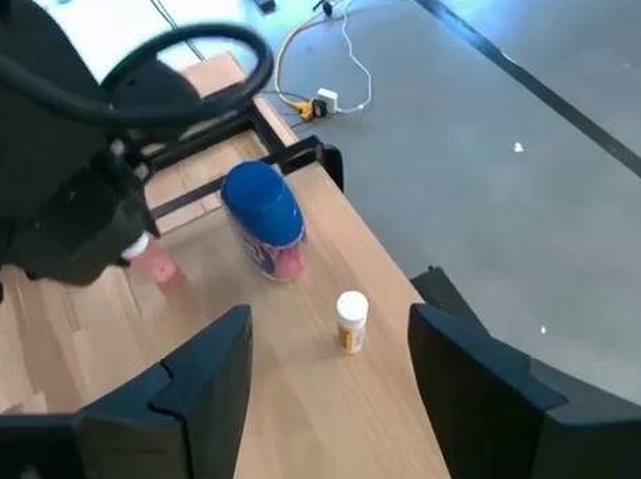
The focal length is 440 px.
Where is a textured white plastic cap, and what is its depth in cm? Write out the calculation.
Location: (351, 305)
Endpoints: (352, 291), (352, 326)
Size in pixels = 326 − 291 = 35 px
Real size ≈ 2.1 cm
Depth = focal length × real size ÷ size in pixels = 440 × 2.1 ÷ 35 = 26.4 cm
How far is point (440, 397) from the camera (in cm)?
8.8
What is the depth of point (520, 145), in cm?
164.7
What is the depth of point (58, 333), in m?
0.507
